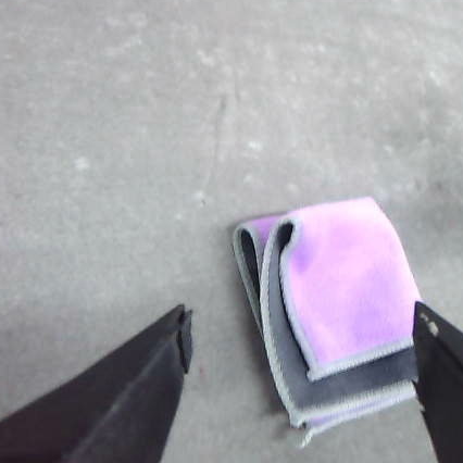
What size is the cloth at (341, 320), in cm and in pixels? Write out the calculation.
Physical size: about 13.7 cm
Opposite edges: (305, 207), (371, 412)
Size in pixels = sqrt((371 - 305)^2 + (412 - 207)^2) = 215 px
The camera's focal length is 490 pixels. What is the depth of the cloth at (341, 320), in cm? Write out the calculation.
Depth = focal length * physical size / size in pixels = 490 * 13.7 / 215 = 31.2 cm
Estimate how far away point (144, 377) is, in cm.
9.2
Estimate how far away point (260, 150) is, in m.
0.387
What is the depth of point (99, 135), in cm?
34.0
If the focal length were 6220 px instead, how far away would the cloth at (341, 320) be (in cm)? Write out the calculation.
Depth = focal length * physical size / size in pixels = 6220 * 13.7 / 215 = 396.3 cm
